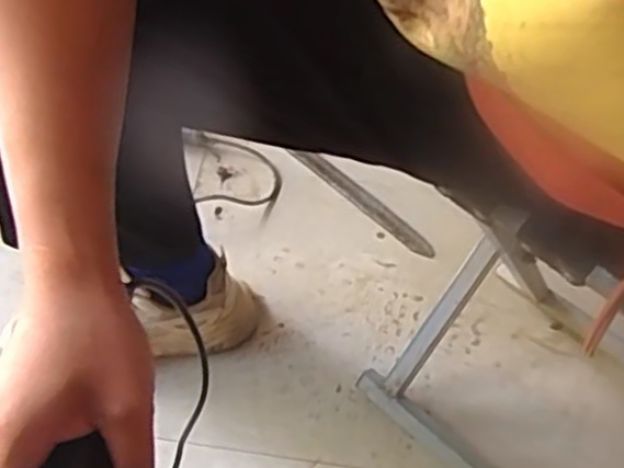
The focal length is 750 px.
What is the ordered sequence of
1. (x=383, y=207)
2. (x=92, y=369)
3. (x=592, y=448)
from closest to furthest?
(x=92, y=369) → (x=592, y=448) → (x=383, y=207)

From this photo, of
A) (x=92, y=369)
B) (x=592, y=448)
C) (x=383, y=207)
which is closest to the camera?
(x=92, y=369)

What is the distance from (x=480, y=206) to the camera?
0.50 m

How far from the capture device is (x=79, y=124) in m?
0.34

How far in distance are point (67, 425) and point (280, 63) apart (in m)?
0.28

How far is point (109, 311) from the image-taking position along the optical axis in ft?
1.05

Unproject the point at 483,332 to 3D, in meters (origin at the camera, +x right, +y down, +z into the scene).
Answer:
(0.184, 0.110, 0.825)

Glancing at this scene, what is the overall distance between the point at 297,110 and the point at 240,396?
0.35 m

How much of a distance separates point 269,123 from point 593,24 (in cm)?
31.9

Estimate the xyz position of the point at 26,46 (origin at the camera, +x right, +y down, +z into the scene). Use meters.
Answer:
(-0.122, -0.079, 0.324)

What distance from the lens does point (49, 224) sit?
1.050 ft

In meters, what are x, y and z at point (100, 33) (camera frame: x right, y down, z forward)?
(-0.096, -0.089, 0.347)

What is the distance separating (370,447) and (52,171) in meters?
0.49

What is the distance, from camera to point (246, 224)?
0.91m

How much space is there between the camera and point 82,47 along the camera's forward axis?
340 millimetres

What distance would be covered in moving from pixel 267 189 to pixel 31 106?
2.038 ft

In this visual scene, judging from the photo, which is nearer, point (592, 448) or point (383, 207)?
point (592, 448)

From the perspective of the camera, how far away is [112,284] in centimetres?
32.6

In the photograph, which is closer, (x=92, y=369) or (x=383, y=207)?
(x=92, y=369)

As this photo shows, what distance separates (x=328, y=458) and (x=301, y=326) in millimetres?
163

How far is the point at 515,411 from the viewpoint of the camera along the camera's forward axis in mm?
763

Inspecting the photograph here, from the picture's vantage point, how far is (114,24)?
1.159 feet
